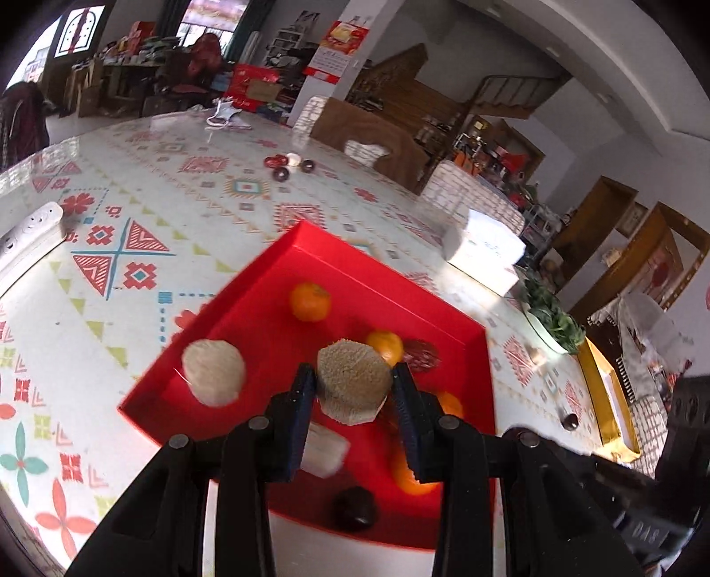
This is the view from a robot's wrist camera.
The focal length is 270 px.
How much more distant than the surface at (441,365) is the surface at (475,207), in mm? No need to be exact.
607

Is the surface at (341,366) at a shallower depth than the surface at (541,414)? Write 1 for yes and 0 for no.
1

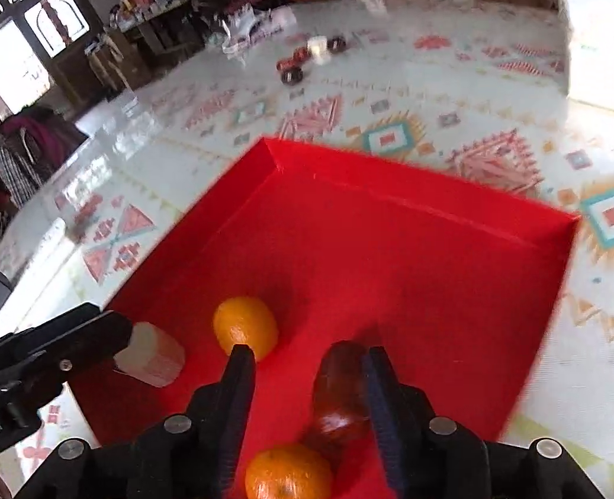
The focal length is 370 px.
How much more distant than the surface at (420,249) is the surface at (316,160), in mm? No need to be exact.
53

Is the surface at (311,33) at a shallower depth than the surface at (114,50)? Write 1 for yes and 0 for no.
1

